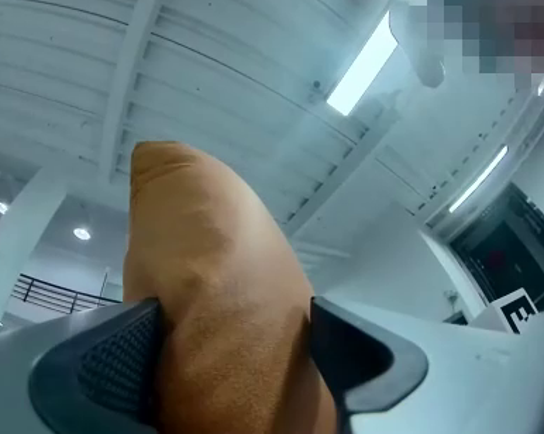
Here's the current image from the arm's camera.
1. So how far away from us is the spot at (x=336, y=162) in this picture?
6.8 feet
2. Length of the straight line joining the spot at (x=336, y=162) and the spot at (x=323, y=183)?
0.9 feet
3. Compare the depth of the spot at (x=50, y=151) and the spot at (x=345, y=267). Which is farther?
the spot at (x=345, y=267)
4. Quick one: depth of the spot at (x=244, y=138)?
5.5 feet
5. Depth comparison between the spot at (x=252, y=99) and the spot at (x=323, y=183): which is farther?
the spot at (x=323, y=183)
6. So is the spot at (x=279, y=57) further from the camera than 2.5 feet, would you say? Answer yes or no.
yes
